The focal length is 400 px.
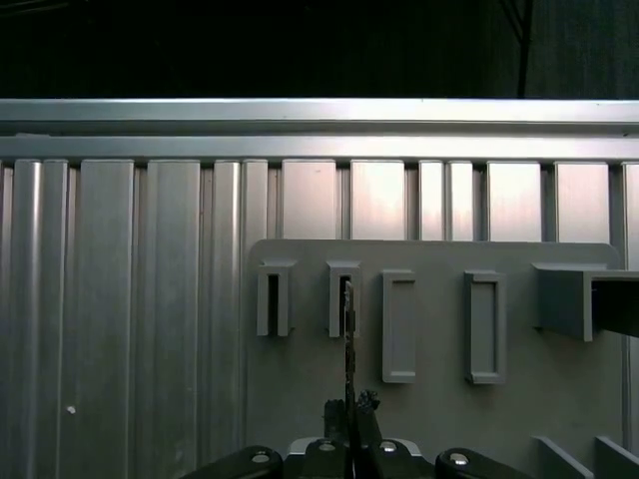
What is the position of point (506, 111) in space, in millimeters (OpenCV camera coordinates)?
(109, -77, 227)

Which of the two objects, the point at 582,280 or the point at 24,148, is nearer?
the point at 582,280

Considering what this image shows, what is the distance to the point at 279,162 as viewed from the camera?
229 mm

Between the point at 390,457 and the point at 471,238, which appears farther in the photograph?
the point at 471,238

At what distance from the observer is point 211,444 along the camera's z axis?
22.4 centimetres

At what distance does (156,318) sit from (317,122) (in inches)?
5.71

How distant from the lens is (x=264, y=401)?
0.22 m

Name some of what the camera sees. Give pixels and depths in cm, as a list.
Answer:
- gray slotted block [333,300]: 21.0 cm
- gray plate [439,420]: 21.7 cm
- ribbed metal desk [131,300]: 22.5 cm

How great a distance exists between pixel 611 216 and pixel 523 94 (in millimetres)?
931

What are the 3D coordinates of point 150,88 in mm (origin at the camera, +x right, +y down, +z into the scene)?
(-438, -409, 1025)

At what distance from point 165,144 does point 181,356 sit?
122 mm

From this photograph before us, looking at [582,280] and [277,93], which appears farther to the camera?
[277,93]

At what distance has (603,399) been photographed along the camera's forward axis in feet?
0.71

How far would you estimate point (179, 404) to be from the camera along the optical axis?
224 millimetres

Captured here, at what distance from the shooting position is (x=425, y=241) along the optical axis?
219 millimetres

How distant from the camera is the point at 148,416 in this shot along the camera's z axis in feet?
0.74

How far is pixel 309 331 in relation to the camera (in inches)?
8.61

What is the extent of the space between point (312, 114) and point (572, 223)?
16.3cm
